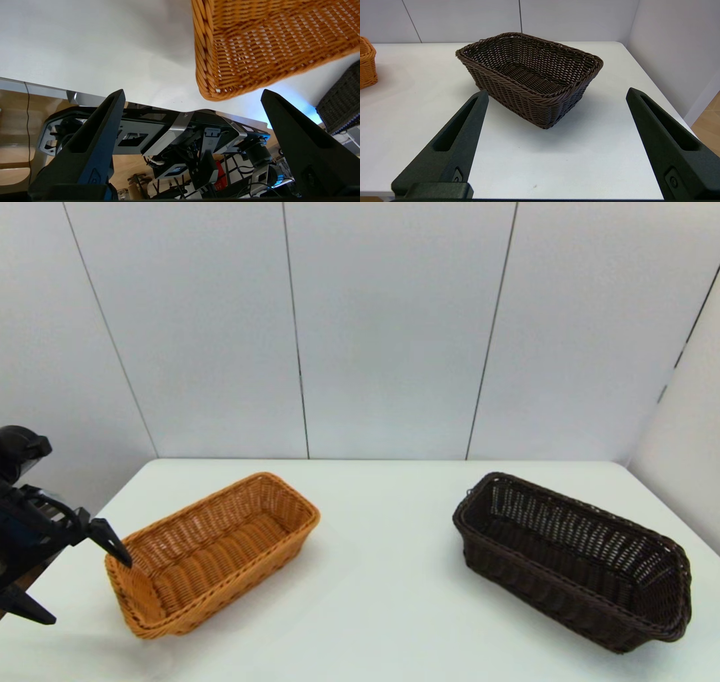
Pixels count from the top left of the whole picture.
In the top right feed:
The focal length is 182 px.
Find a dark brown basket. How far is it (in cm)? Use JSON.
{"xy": [531, 76], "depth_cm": 50.1}
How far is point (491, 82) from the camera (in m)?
0.373
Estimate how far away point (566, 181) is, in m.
0.275
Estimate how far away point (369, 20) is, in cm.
68.4
